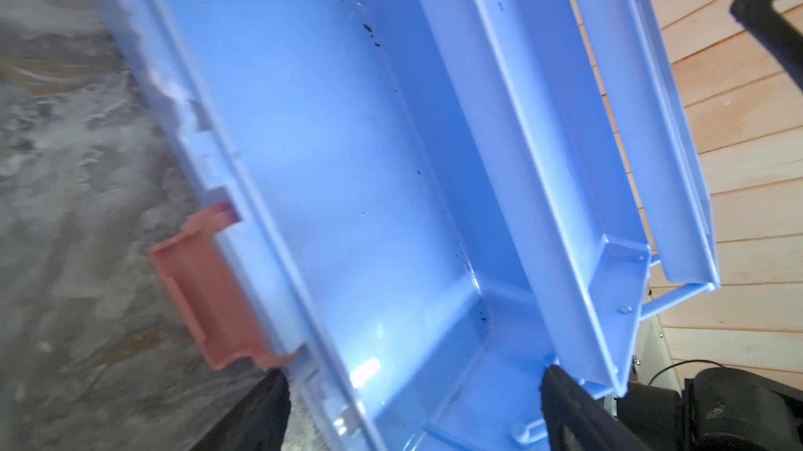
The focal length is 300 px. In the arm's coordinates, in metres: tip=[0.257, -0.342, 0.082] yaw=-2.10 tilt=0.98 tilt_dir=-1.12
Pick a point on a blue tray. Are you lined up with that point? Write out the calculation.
Blue tray: at (368, 84)
Spot straight below the gripper: (322, 360)
Error right in the picture ≈ 0.008 m
Error up in the picture ≈ 0.144 m
Picture right, in the arm's axes = (cos(yaw), sin(yaw)) = (cos(-2.10), sin(-2.10)) = (-0.505, -0.863)
Picture up, in the arm's axes = (-sin(yaw), cos(yaw)) = (0.863, -0.505)
Move = error right × picture right + error up × picture up = 0.008 × (-0.505, -0.863) + 0.144 × (0.863, -0.505) = (0.120, -0.080) m
Target = tip + move = (0.257, -0.342) + (0.120, -0.080) = (0.377, -0.422) m
Distance to move = √(0.120² + (-0.080)²) = 0.144 m
Lined up (within 0.02 m)? 0.144 ≥ 0.02, so no
